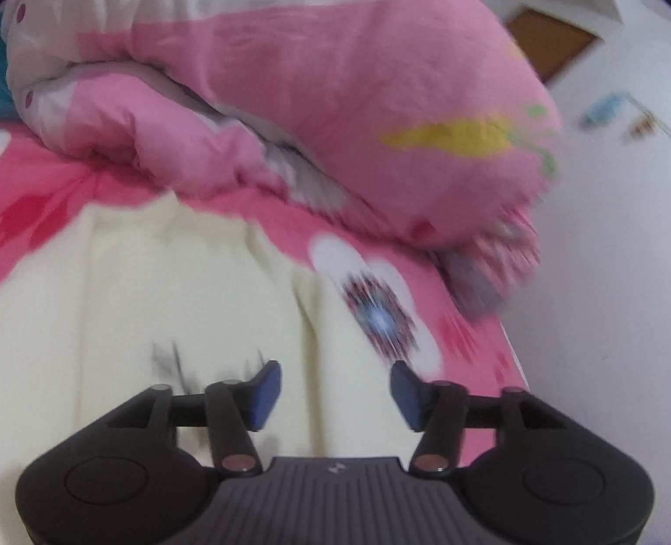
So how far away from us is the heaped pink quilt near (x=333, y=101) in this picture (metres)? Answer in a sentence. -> From where the picture was taken, the heaped pink quilt near (x=333, y=101) is about 0.339 m away.
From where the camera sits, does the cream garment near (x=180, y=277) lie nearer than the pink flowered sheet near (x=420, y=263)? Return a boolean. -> True
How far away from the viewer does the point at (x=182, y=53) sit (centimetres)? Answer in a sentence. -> The range from the camera to the point at (x=182, y=53) is 23.4 cm.
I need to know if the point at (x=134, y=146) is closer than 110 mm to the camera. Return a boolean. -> False
